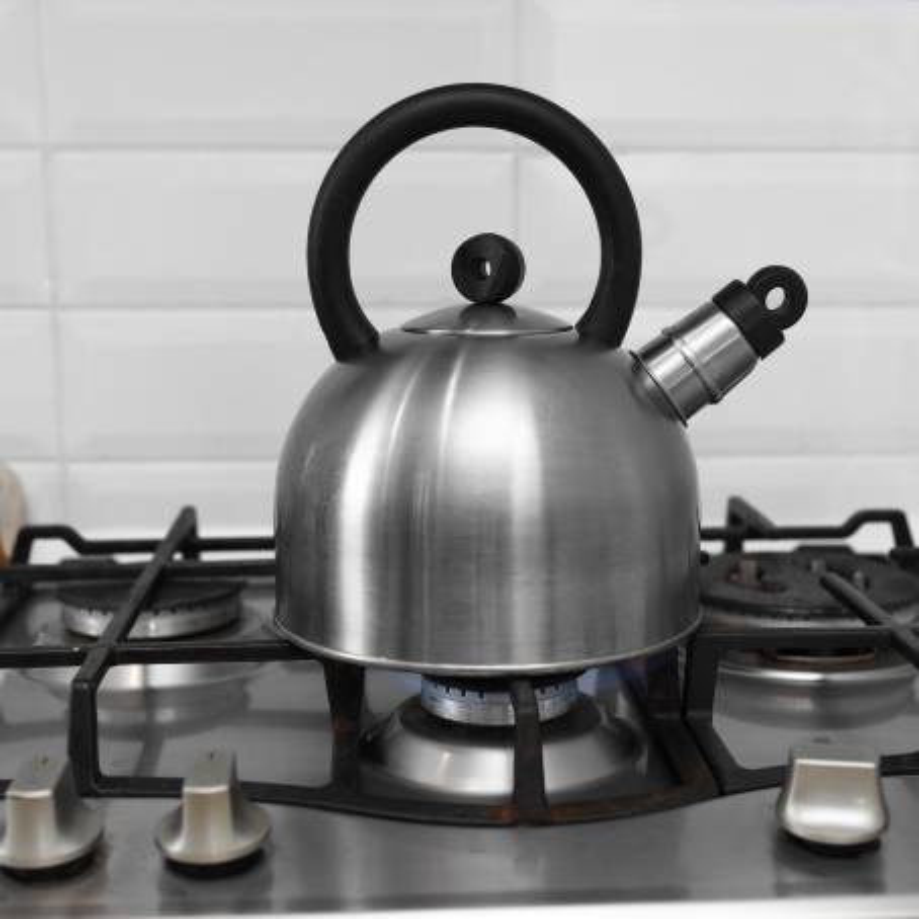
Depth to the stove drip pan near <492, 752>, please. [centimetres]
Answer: About 93.6 cm
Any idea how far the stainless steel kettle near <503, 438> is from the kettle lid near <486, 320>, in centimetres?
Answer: About 8.0 cm
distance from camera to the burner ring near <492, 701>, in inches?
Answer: About 37.5 in
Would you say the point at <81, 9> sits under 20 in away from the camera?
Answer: No
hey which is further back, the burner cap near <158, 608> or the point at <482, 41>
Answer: The point at <482, 41>
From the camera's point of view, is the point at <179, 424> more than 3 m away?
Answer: No
